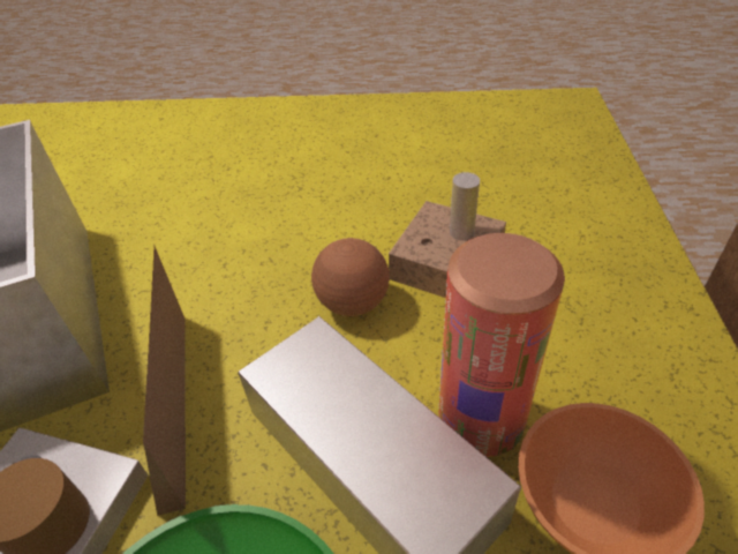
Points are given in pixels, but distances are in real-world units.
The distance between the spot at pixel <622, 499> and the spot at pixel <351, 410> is 15.6 centimeters.
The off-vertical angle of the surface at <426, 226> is 90 degrees.
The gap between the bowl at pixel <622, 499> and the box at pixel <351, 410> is 0.4 centimeters.
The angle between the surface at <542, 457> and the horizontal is 53 degrees.
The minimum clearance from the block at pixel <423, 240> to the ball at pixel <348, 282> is 0.9 centimeters.
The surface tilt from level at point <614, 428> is 64 degrees.
